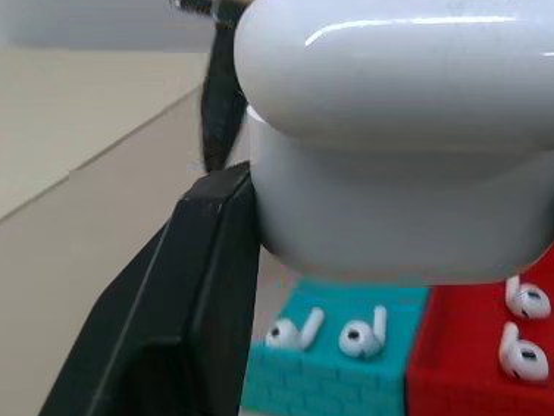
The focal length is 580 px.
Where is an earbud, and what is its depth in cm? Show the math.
Location: (359, 341)
Edge pixels: (341, 332), (385, 332)
Apparent size = 385 - 341 = 44 px
Actual size ≈ 1.9 cm
Depth = focal length × actual size / apparent size = 580 × 1.9 / 44 = 25.0 cm
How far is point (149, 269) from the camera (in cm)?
6.8
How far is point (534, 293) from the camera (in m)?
0.26
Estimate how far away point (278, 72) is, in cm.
7.1
